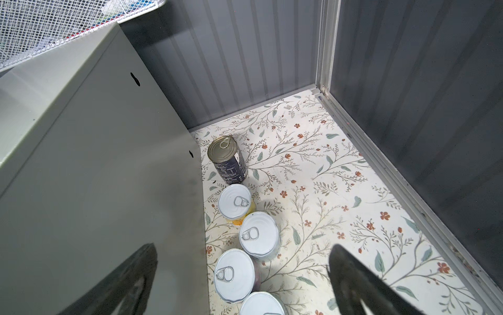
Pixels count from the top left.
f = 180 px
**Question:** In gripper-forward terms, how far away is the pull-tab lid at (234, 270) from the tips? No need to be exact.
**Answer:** Around 13 centimeters forward.

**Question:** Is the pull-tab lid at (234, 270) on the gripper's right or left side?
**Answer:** For the pull-tab lid at (234, 270), it's left.

